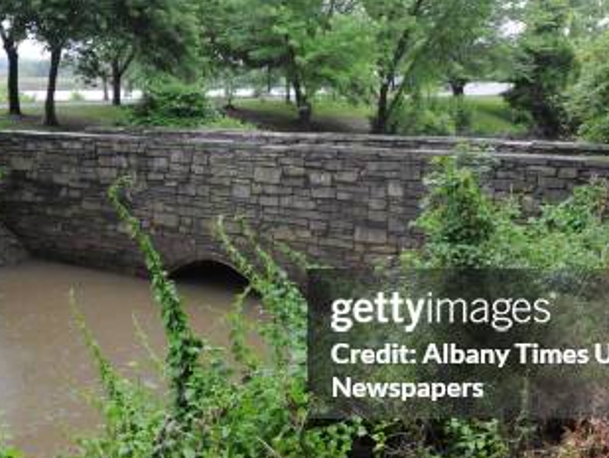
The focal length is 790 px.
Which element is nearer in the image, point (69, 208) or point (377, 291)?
point (377, 291)

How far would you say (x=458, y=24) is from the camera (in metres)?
21.9

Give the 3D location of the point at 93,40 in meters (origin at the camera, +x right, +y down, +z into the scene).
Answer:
(-4.76, -4.26, 17.22)

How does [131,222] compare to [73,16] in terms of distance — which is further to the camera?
[73,16]

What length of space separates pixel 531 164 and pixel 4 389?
574 centimetres

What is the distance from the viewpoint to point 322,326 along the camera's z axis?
11.5 feet

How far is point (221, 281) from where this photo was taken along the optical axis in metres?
12.1

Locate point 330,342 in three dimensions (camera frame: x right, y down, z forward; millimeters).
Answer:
(103, 486, 3437)

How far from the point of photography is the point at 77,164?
12.5 m

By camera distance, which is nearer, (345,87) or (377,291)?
(377,291)

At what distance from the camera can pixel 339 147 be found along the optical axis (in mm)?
10049

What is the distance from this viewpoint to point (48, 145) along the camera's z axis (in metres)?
12.7

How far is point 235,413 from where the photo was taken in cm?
342

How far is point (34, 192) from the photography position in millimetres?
13031

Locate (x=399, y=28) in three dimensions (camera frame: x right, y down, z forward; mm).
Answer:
(2400, -5176, 20674)

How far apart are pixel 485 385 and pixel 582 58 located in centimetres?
1290

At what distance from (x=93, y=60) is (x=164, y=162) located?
9.09 meters

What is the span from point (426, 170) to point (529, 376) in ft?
18.6

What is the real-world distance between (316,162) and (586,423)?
6.66 m

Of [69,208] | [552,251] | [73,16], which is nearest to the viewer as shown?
[552,251]

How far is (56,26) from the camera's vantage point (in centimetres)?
1642

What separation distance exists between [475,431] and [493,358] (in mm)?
360

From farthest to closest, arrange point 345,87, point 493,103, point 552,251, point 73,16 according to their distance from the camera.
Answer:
1. point 493,103
2. point 345,87
3. point 73,16
4. point 552,251
